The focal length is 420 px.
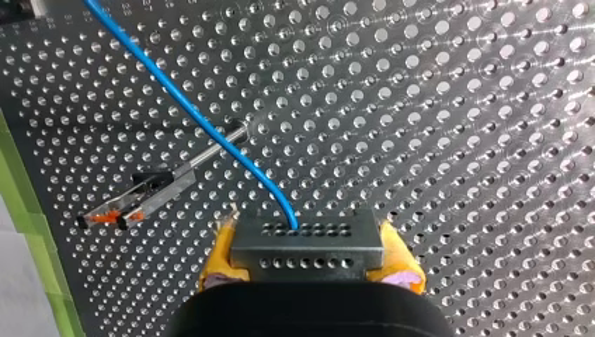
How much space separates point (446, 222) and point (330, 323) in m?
0.280

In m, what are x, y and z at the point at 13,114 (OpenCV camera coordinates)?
(-0.283, -0.065, 0.419)

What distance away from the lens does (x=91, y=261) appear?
468 millimetres

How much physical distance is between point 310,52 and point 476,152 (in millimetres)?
141

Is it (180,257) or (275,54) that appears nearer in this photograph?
(275,54)

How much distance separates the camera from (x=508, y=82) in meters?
0.283

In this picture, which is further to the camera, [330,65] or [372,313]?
[330,65]

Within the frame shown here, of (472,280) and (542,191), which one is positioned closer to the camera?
(542,191)

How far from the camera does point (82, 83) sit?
0.381 meters

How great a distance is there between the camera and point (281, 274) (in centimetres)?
11.4

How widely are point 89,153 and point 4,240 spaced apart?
19.6 cm

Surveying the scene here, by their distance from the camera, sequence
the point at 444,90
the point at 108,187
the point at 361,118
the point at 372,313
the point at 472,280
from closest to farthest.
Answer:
the point at 372,313
the point at 444,90
the point at 361,118
the point at 472,280
the point at 108,187

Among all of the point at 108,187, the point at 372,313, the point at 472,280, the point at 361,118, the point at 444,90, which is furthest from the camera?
the point at 108,187

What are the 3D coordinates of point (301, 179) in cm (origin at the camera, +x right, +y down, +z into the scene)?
(0.1, -0.1, 35.4)

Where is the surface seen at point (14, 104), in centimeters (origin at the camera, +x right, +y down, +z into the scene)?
(-27.8, -7.4, 41.3)

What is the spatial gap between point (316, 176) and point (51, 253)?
336 millimetres

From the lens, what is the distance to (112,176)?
412 millimetres

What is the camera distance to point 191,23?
0.330m

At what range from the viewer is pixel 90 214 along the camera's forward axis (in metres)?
0.214

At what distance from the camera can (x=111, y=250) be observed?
0.454 meters

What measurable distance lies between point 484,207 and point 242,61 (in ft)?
0.710

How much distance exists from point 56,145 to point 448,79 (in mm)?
366

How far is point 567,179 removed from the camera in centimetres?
29.5
